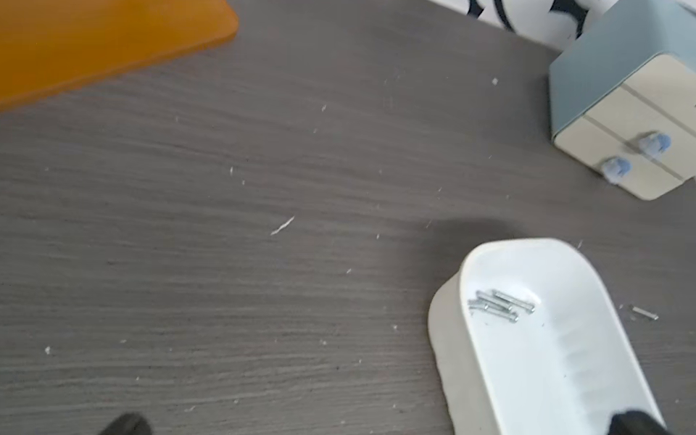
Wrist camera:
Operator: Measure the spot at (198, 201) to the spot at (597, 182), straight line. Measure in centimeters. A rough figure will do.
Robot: approx. 48 cm
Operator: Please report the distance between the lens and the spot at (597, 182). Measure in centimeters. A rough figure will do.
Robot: approx. 59 cm
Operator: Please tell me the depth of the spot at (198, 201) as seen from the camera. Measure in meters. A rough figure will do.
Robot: approx. 0.35 m
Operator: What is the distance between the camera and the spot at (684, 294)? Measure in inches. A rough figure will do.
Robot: approx. 22 in
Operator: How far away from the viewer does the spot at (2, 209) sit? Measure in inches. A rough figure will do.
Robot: approx. 12 in
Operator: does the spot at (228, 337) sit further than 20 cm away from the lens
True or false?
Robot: true
